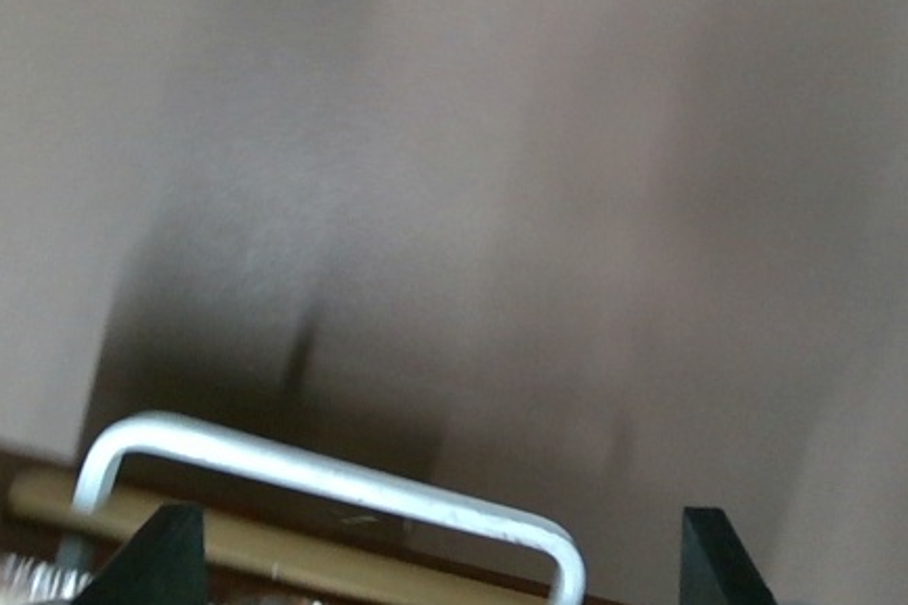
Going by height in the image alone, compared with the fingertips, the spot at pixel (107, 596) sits lower.
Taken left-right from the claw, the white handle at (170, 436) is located 94 mm left.
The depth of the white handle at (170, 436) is 258 mm.
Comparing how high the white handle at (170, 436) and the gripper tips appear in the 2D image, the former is higher.
